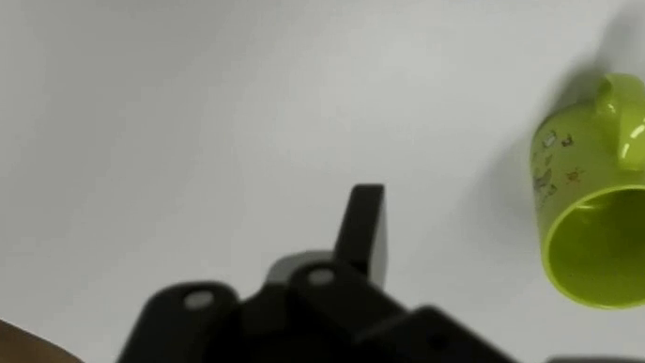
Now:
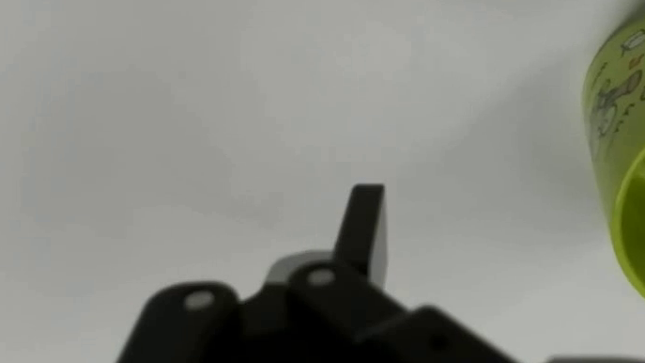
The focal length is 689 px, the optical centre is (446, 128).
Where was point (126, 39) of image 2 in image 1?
[237, 192]
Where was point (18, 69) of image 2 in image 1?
[173, 222]
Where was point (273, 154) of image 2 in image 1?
hidden
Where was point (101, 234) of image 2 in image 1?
hidden
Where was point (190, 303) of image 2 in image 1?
on the gripper
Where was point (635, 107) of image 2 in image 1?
[548, 198]
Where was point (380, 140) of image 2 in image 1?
[410, 217]
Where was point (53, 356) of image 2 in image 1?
out of view
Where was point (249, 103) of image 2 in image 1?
[322, 213]
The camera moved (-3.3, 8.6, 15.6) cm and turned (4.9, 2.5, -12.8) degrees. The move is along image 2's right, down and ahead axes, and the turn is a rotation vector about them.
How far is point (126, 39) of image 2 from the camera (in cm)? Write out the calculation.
Same point in image 1: (237, 192)
Lens distortion: small
With the camera's turn undone = (237, 192) rotated by (-4.9, -2.5, 12.8) degrees = (186, 200)
Parallax in y = 200 - 39 = 161 px
Pixels from centre = 200 - 128 = 72 px
Depth = (focal length · move down - pixels from centre · move ahead) / parallax = (689 · 8.6 - 72 · 15.6) / 161 = (5925.4 - 1123.2) / 161 = 4802.2 / 161 = 29.8 cm
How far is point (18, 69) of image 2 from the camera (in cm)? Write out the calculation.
Same point in image 1: (173, 222)
Lens distortion: small
With the camera's turn undone = (173, 222) rotated by (-4.9, -2.5, 12.8) degrees = (113, 216)
Parallax in y = 216 - 69 = 147 px
Pixels from centre = 216 - 128 = 88 px
Depth = (focal length · move down - pixels from centre · move ahead) / parallax = (689 · 8.6 - 88 · 15.6) / 147 = (5925.4 - 1372.8) / 147 = 4552.6 / 147 = 31.0 cm
